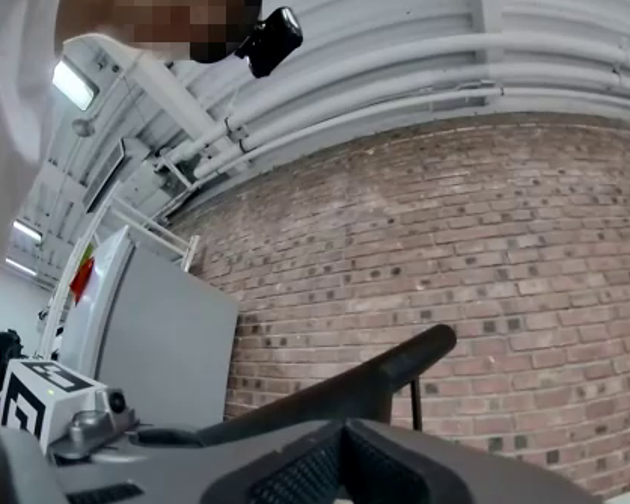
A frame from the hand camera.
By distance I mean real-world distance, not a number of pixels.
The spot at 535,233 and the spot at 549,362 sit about 460 mm from each other.
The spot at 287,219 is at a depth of 1241 mm.
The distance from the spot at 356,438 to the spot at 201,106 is 2117 mm.
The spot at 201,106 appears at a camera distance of 1589 mm.
